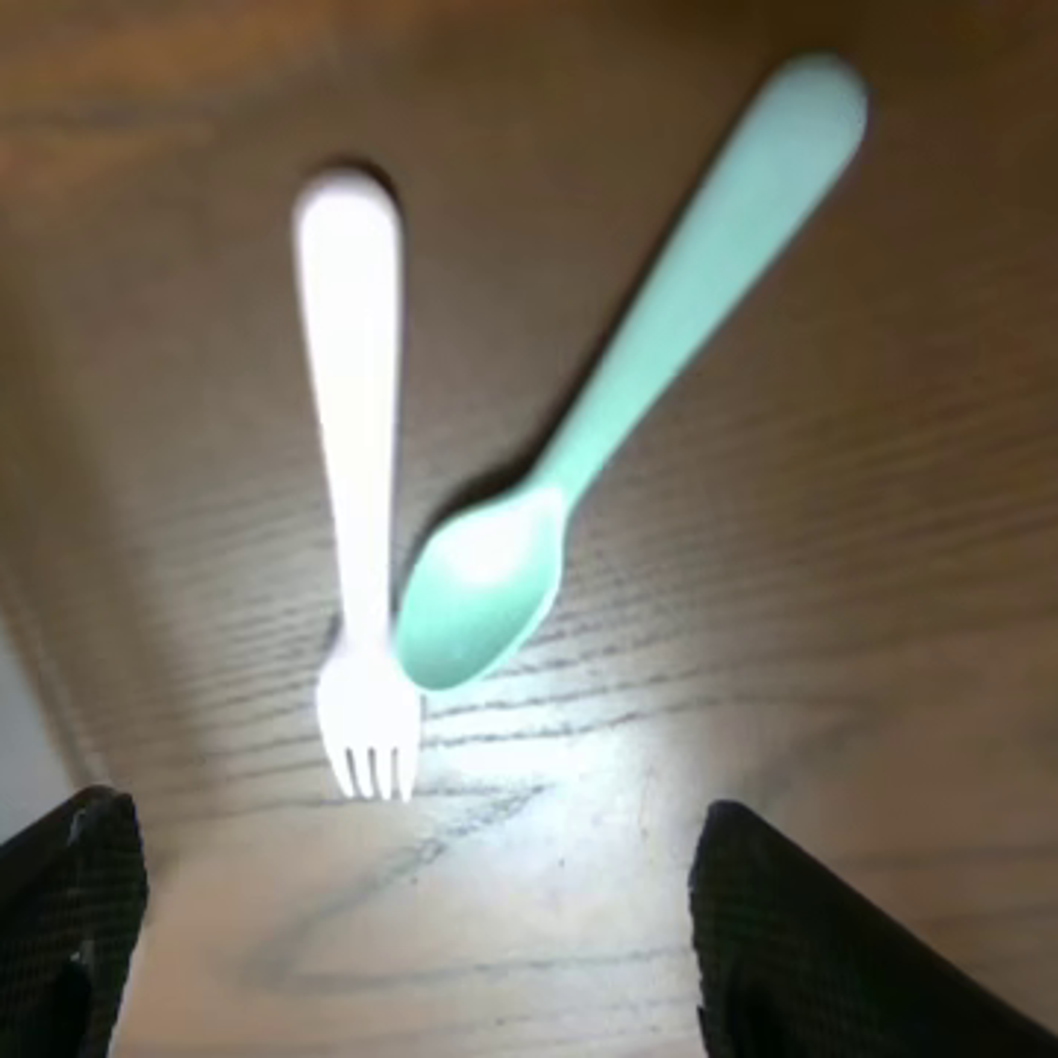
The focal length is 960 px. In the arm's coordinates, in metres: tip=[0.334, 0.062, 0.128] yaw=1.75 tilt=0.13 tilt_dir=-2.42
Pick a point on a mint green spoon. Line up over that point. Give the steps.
Mint green spoon: at (489, 568)
Going straight down, the gripper lands at: (447, 487)
Offset right in the picture ≈ 0.011 m
Offset up in the picture ≈ -0.018 m
Picture right, in the arm's axes = (cos(yaw), sin(yaw)) = (cos(1.75), sin(1.75)) = (-0.178, 0.984)
Picture up, in the arm's axes = (-sin(yaw), cos(yaw)) = (-0.984, -0.178)
Move = offset right * picture right + offset up * picture up = 0.011 * (-0.178, 0.984) + (-0.018) * (-0.984, -0.178) = (0.016, 0.014) m
New position = tip + move = (0.334, 0.062) + (0.016, 0.014) = (0.350, 0.076) m
Length of the move = sqrt(0.016^2 + 0.014^2) = 0.021 m
Lined up to begin with (within 0.02 m)? 0.021 >= 0.02, so no
